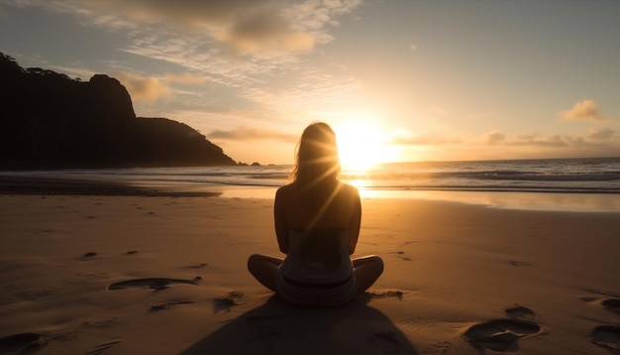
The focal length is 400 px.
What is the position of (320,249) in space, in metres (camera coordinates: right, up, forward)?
(0.09, -0.61, 3.40)

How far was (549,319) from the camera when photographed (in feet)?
10.7

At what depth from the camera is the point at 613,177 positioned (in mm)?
25391

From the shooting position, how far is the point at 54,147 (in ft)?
245

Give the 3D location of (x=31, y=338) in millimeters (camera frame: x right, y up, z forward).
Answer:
(-1952, -1127, 2781)

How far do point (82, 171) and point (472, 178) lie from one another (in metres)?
47.8

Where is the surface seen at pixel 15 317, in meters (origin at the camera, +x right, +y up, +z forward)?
(-2.31, -1.10, 3.11)

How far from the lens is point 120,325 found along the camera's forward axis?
3.04 m

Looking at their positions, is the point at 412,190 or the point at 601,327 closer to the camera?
the point at 601,327

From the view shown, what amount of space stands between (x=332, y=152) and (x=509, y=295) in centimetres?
226

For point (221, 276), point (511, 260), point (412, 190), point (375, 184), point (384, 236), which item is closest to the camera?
point (221, 276)

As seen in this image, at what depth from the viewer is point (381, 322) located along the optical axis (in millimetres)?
3191

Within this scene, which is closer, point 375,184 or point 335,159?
point 335,159

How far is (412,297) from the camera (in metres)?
3.83

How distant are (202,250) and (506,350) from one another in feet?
13.7

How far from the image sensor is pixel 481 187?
20.7 metres

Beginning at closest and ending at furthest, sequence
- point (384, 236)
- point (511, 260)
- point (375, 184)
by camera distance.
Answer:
point (511, 260)
point (384, 236)
point (375, 184)

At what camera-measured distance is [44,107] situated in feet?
253

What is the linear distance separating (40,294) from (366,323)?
9.90ft

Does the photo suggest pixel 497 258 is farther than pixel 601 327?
Yes

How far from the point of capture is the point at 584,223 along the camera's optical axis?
330 inches

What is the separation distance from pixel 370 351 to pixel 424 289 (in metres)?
1.59

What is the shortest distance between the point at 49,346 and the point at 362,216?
25.0ft
